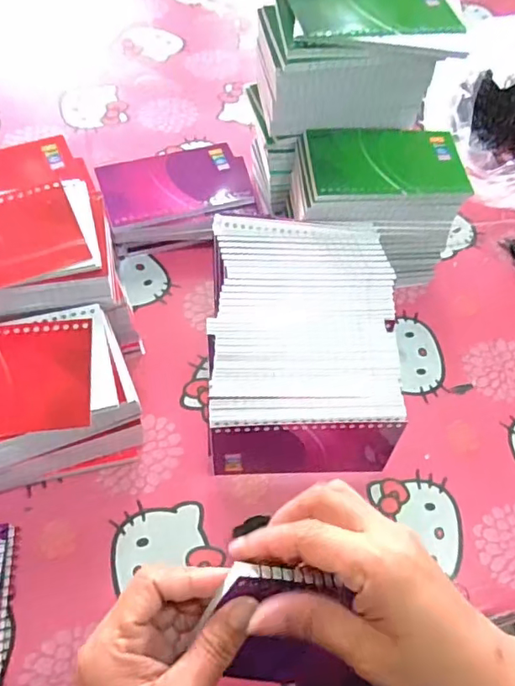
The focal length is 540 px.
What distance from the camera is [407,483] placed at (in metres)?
0.41

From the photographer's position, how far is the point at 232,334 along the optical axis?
387 millimetres

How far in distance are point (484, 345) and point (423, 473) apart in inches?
5.60

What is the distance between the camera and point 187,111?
2.095ft

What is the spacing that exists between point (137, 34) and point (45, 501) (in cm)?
61.7

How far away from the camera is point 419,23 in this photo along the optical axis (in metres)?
0.42

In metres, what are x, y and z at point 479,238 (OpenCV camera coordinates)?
(0.231, -0.109, 0.554)

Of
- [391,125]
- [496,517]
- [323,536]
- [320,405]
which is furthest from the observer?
[391,125]

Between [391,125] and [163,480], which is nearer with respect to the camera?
[163,480]

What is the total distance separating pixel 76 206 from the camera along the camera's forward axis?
0.39 m

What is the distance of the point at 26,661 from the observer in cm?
34.0

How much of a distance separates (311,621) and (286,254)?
279 millimetres

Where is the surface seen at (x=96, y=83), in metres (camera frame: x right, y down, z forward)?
(-0.193, -0.312, 0.665)

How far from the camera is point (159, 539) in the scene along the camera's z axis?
384 millimetres

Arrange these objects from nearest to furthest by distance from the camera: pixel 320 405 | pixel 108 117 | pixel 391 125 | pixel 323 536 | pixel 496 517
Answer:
1. pixel 323 536
2. pixel 320 405
3. pixel 496 517
4. pixel 391 125
5. pixel 108 117

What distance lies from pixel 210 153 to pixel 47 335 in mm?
264

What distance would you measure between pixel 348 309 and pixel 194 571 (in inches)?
8.83

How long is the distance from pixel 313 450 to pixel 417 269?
22.1 cm

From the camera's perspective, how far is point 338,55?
1.368ft

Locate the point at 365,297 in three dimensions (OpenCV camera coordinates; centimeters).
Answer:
(8.3, -3.5, 41.0)

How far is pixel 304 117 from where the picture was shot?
1.503 feet

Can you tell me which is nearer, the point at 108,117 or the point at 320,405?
the point at 320,405

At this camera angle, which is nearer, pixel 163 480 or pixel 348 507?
pixel 348 507
